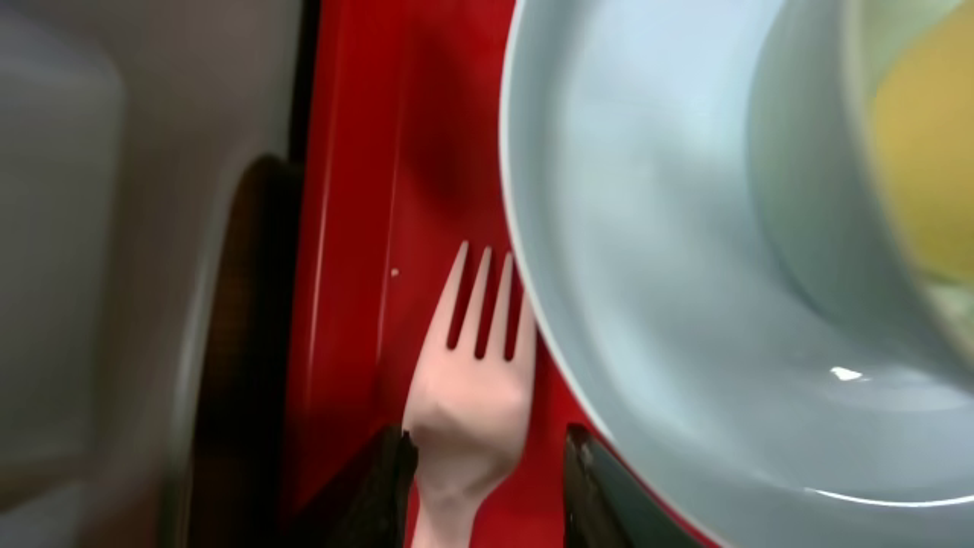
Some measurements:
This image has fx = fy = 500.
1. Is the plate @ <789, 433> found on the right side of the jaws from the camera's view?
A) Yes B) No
A) Yes
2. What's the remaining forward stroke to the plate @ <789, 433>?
0.013 meters
